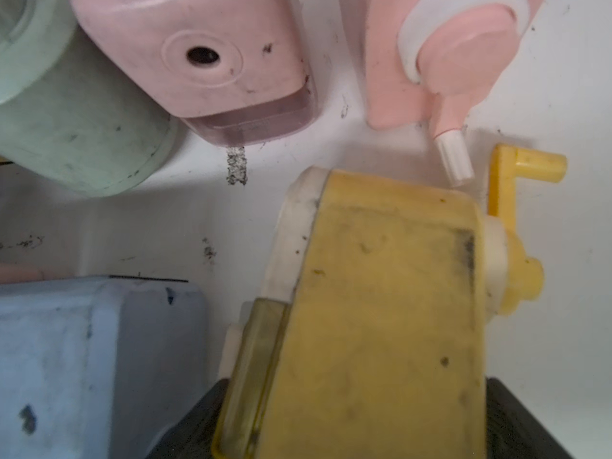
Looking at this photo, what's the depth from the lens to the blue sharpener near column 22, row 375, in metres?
0.097 m.
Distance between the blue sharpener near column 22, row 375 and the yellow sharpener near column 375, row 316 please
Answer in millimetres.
90 mm.
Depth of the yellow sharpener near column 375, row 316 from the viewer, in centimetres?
7.6 cm.
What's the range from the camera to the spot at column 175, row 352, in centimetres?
12.1 cm.
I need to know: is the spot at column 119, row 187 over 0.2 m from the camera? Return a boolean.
False
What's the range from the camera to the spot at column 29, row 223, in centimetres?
17.4 cm.
